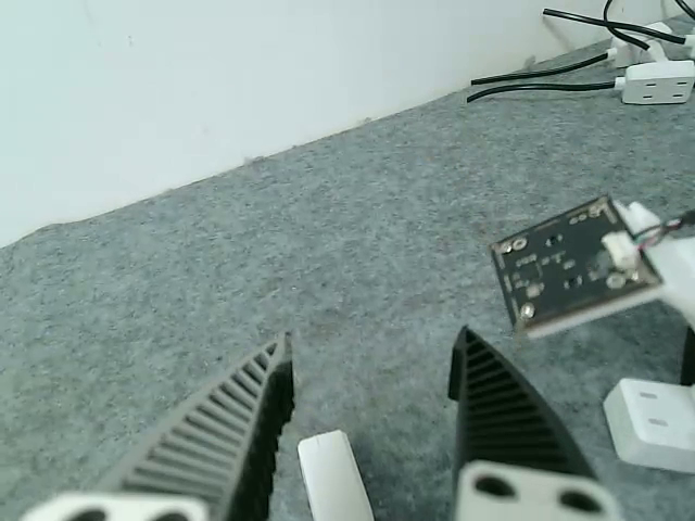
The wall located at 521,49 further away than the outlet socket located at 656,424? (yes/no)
Yes

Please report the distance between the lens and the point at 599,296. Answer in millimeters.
~128 mm

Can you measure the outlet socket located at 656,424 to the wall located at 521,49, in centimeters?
~42.1 cm

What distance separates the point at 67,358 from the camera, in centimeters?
~29.9 cm

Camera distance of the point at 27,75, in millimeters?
~353 mm

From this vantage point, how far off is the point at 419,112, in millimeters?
~467 mm

